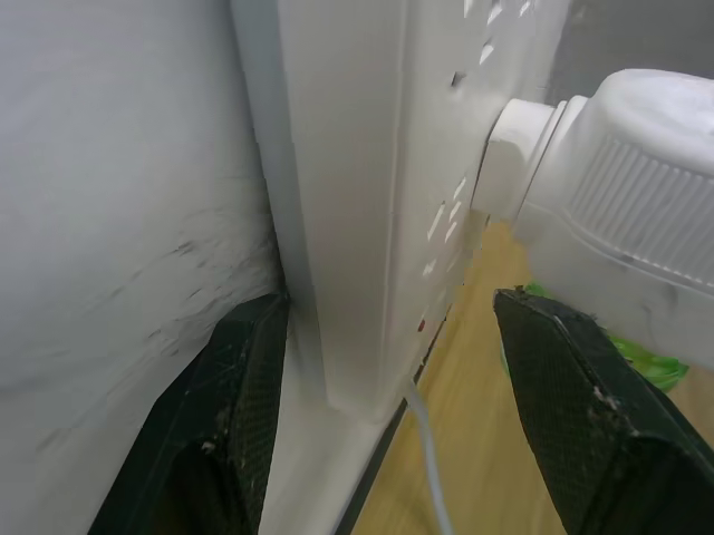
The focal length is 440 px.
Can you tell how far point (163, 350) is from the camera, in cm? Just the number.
7.9
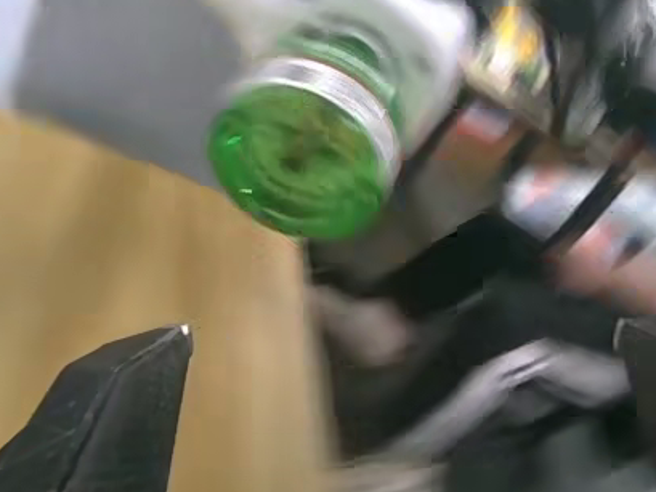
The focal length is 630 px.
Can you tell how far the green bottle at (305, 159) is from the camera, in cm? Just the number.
15.2
